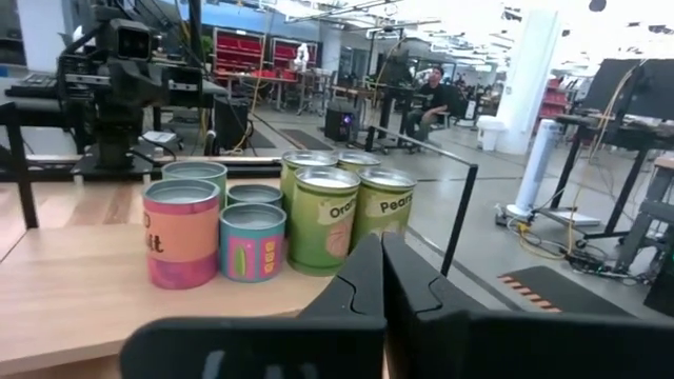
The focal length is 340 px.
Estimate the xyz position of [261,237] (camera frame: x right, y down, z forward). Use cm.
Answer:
(-7.7, 4.3, 32.2)

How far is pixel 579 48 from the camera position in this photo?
4.764m

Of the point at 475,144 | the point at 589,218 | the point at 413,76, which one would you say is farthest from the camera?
the point at 475,144

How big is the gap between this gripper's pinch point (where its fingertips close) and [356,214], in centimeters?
27.6

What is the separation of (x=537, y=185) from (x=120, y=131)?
3.631 m

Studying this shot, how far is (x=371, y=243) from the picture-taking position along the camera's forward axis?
9.5cm

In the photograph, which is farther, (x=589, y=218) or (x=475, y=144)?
(x=475, y=144)

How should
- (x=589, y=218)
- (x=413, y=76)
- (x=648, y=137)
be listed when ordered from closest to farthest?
(x=648, y=137)
(x=589, y=218)
(x=413, y=76)

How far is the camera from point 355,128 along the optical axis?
4883 millimetres

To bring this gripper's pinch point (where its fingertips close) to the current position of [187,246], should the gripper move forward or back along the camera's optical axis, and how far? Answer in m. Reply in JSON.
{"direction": "forward", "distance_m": 0.191}

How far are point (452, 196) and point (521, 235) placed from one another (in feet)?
2.800

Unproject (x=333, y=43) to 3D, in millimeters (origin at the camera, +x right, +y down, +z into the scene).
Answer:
(-151, -2292, 5225)

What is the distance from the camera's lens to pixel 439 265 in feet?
7.670

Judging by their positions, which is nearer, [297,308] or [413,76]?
[297,308]

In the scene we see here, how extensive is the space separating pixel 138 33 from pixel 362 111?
4570 millimetres

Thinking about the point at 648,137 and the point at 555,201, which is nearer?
the point at 648,137

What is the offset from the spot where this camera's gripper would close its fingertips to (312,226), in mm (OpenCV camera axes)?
(-42, 17, 239)

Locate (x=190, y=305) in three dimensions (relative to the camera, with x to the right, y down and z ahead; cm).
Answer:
(-12.9, 9.5, 28.5)

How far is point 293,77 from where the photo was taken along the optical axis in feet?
17.167

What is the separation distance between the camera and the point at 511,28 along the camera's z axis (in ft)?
16.686

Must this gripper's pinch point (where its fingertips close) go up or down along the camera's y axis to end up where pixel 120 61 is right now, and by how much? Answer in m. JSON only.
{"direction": "up", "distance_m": 0.202}

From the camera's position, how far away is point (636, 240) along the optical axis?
248.6cm

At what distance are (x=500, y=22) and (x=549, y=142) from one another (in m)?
2.776

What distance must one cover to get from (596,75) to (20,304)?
352.5 cm

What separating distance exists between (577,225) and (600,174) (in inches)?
38.77

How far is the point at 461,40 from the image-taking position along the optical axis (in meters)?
5.173

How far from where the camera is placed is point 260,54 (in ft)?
16.392
